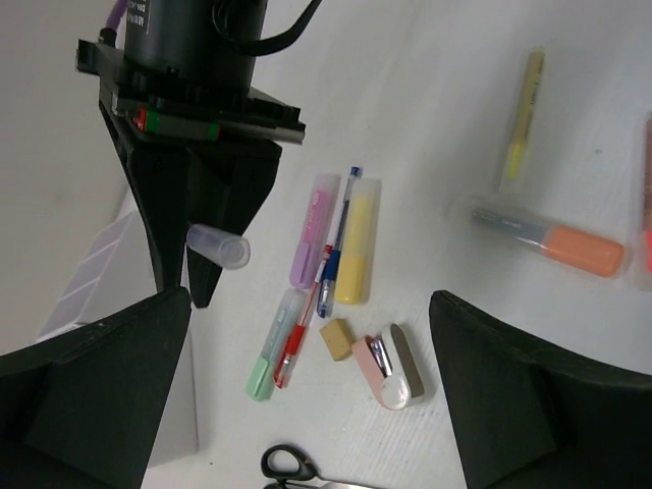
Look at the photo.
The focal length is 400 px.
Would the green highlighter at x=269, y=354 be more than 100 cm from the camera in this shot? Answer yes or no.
no
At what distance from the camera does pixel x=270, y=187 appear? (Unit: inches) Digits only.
7.3
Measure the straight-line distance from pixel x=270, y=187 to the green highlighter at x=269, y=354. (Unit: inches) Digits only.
9.8
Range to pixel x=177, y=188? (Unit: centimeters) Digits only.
15.8
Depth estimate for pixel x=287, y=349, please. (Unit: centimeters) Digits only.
38.9
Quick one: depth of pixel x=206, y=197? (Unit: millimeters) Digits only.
184
